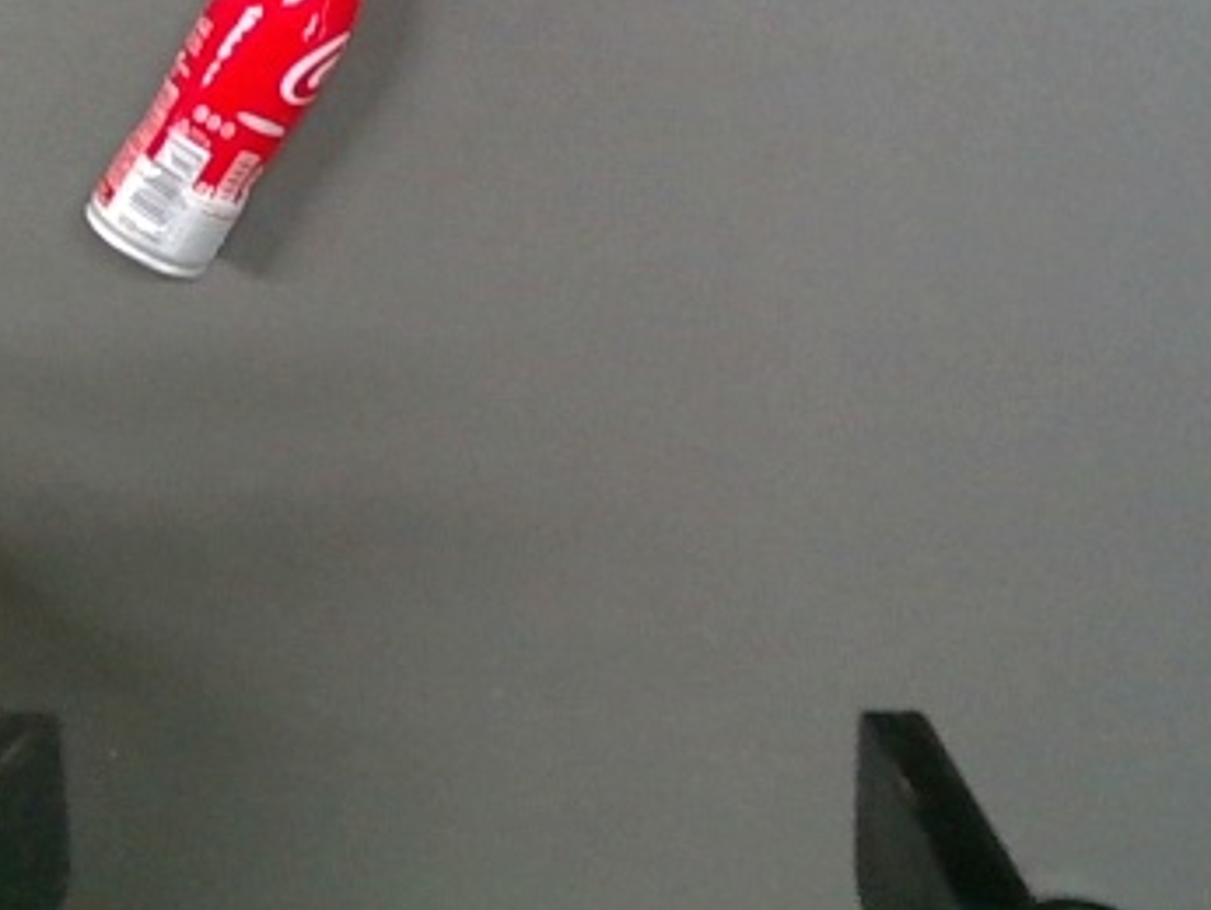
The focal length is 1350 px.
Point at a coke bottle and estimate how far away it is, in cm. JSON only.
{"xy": [271, 36], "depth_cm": 50.0}
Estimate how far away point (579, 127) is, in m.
0.549
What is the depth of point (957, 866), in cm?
10.7
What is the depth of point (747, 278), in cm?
56.0
